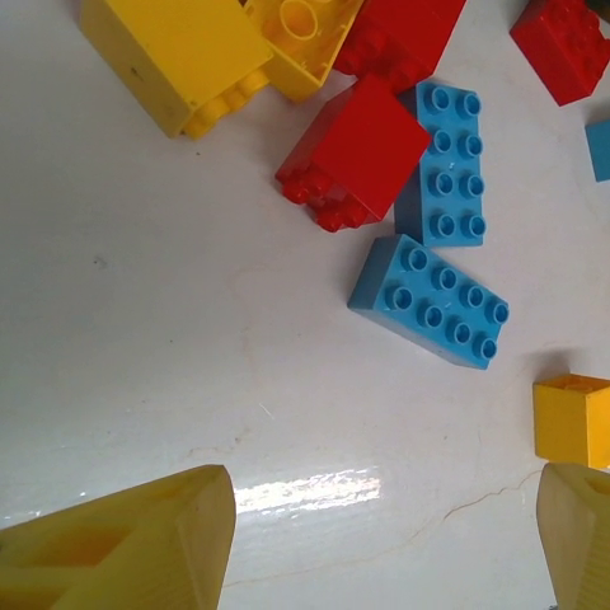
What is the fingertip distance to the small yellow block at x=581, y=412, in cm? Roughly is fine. 17 cm
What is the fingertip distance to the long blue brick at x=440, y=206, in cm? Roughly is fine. 13 cm
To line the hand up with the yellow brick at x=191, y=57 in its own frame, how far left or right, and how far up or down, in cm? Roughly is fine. 5 cm to the left and 7 cm up
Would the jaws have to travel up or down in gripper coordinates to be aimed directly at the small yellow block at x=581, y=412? down
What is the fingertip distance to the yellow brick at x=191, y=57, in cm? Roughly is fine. 12 cm
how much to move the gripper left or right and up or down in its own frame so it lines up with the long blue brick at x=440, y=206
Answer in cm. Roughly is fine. 2 cm to the right and 2 cm up
